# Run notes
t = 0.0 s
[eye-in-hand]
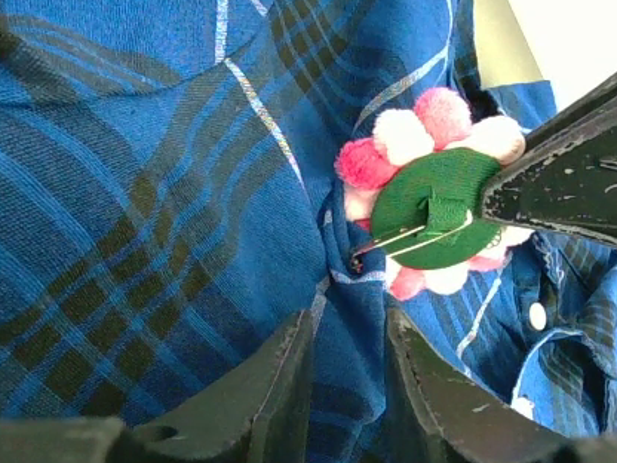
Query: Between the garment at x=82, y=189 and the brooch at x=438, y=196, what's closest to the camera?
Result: garment
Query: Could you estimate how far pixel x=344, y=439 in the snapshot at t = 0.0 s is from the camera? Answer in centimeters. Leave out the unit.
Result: 14.6
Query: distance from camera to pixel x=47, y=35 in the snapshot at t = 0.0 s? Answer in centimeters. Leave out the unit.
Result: 9.9
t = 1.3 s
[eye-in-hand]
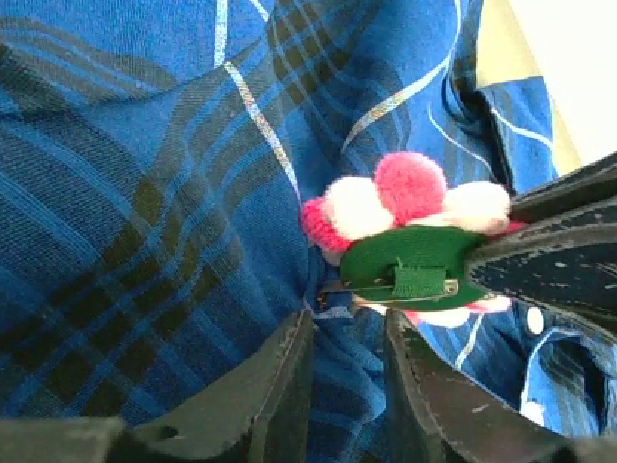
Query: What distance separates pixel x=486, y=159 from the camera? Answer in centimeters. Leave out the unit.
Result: 25.2
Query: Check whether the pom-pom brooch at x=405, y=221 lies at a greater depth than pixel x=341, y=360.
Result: No
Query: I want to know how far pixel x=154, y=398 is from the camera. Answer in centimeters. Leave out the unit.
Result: 11.5
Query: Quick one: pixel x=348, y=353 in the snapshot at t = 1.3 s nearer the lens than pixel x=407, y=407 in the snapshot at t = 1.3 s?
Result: No
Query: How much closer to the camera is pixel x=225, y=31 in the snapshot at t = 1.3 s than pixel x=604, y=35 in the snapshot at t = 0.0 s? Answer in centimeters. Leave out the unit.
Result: 27.5
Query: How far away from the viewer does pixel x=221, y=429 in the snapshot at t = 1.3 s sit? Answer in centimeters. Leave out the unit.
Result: 7.5
